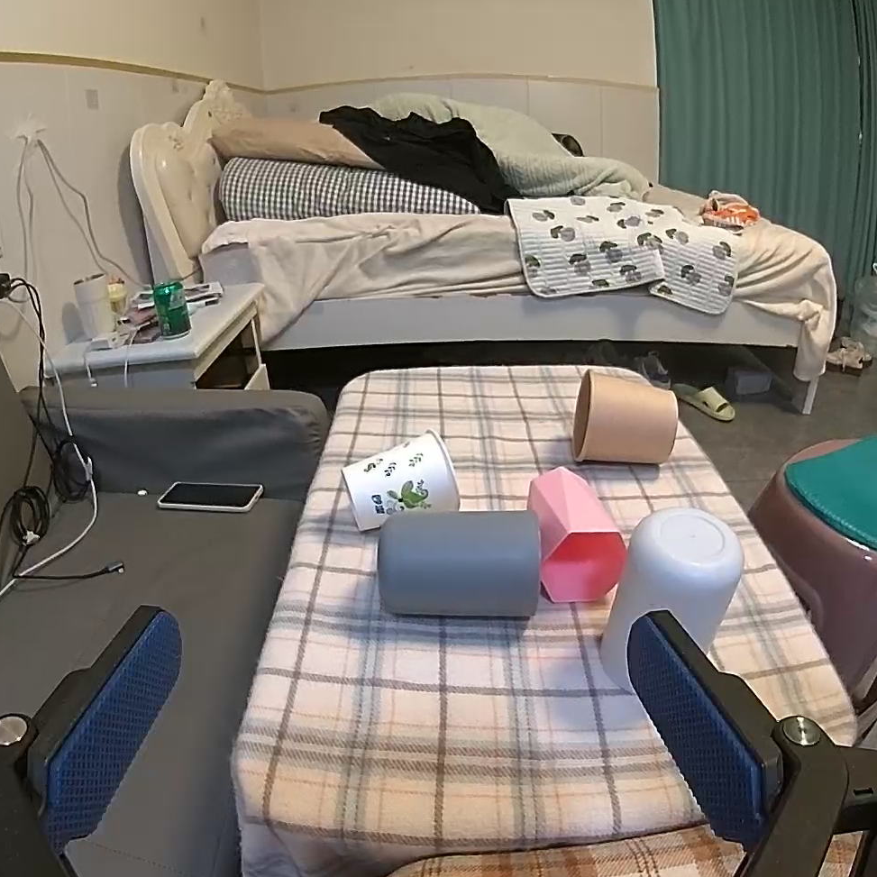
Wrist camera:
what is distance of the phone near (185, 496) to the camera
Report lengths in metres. 0.848 metres
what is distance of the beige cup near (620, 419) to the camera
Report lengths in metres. 0.474 metres
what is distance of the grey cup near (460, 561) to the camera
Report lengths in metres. 0.337 metres
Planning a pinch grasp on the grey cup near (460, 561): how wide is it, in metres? 0.067 metres
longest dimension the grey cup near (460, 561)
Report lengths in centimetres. 10.0 centimetres
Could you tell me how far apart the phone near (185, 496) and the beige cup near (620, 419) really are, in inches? 26.3 inches
